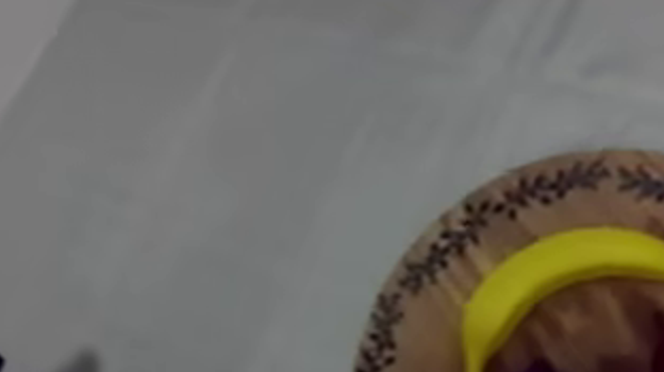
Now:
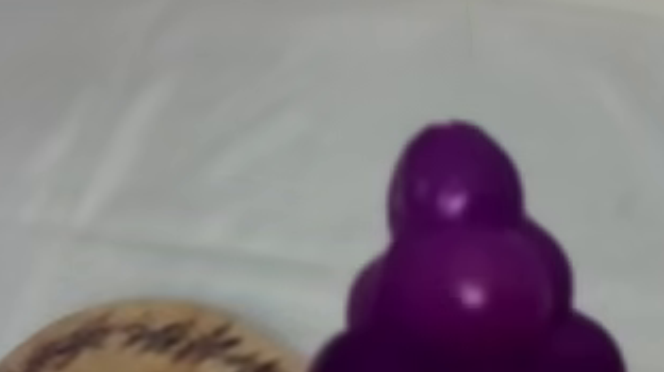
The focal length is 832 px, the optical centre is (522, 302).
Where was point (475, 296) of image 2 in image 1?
moved
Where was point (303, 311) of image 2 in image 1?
out of view
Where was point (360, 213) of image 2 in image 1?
out of view
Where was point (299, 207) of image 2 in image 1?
out of view
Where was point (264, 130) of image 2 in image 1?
out of view
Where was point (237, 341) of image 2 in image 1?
out of view
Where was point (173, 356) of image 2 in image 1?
out of view
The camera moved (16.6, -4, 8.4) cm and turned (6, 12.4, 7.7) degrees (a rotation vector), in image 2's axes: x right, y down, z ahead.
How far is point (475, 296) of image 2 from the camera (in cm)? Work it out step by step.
Same point in image 1: it moved, so can't triangulate
Estimated depth ≈ 10.5 cm
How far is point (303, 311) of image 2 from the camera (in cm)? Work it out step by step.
Same point in image 1: out of view, so can't triangulate
Estimated depth ≈ 43.4 cm
